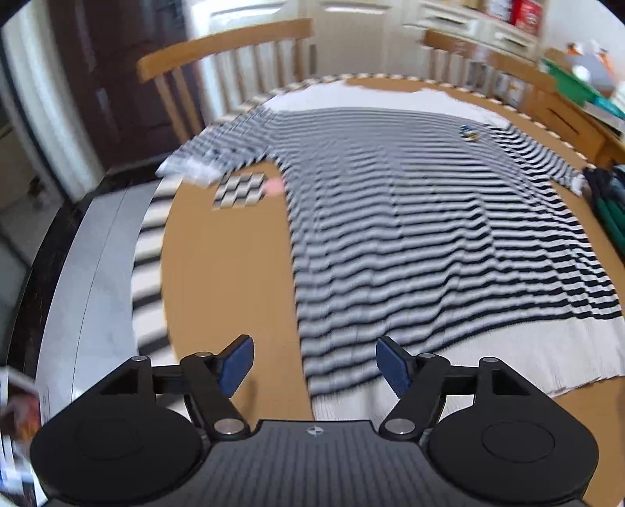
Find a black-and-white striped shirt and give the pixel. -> (422, 218)
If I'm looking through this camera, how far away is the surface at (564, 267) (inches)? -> 9.7 inches
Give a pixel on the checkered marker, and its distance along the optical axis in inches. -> (240, 191), 12.1 inches
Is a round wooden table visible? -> Yes
